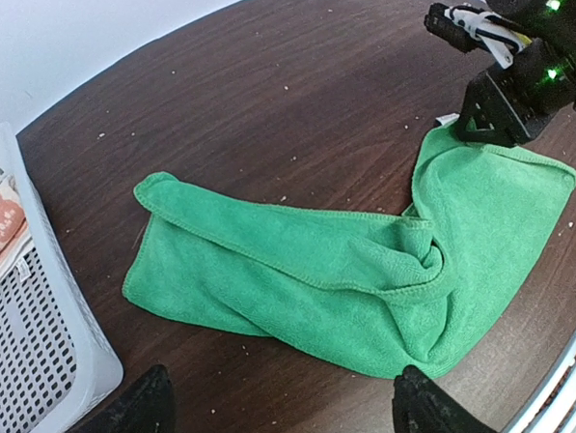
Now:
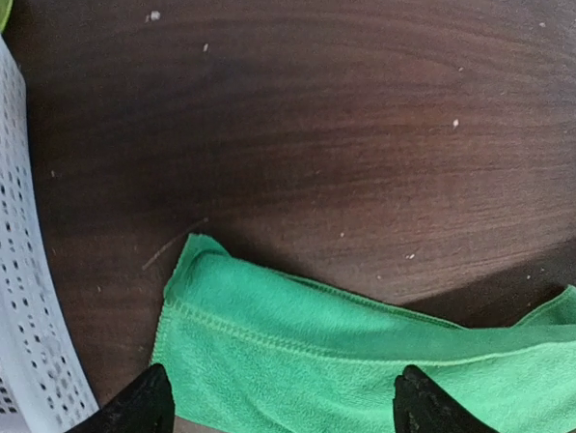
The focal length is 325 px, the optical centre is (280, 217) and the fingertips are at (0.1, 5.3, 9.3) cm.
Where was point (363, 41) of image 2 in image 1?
[213, 86]
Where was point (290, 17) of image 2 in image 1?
[171, 99]
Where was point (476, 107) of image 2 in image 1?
[297, 74]
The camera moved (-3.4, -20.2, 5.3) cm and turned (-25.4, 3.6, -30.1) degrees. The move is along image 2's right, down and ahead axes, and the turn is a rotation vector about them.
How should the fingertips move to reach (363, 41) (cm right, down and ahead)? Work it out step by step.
In image 1: (213, 86)
Lens distortion: large, but it mostly cancels out here
Corrected for the turn = (213, 86) rotated by (25.4, -3.6, 30.1) degrees = (315, -164)
Parallax in y = -164 - 41 = -205 px
Pixels from centre = -164 - 217 = -381 px
Depth = (focal length * move down - pixels from centre * move ahead) / parallax = (325 * (-20.2) - (-381) * 5.3) / (-205) = (-6565 - (-2019.3)) / (-205) = -4545.7 / (-205) = 22.2 cm
Right of the camera: about 6.5 cm
Down from the camera: about -13.8 cm
From the fingertips = (right, down, depth) - fingertips = (6.5, -13.8, 22.2) - (0.1, 5.3, 9.3) = (6.4, -19.1, 12.9) cm
Would closing now pinch that exact spot? no
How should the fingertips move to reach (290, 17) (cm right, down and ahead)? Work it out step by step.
In image 1: (171, 99)
Lens distortion: large, but it mostly cancels out here
Corrected for the turn = (171, 99) rotated by (25.4, -3.6, 30.1) degrees = (254, -182)
Parallax in y = -182 - 17 = -199 px
Pixels from centre = -182 - 217 = -399 px
Depth = (focal length * move down - pixels from centre * move ahead) / parallax = (325 * (-20.2) - (-399) * 5.3) / (-199) = (-6565 - (-2114.7)) / (-199) = -4450.3 / (-199) = 22.4 cm
Right of the camera: about 0.9 cm
Down from the camera: about -15.8 cm
From the fingertips = (right, down, depth) - fingertips = (0.9, -15.8, 22.4) - (0.1, 5.3, 9.3) = (0.8, -21.1, 13.1) cm
Would closing now pinch that exact spot? no
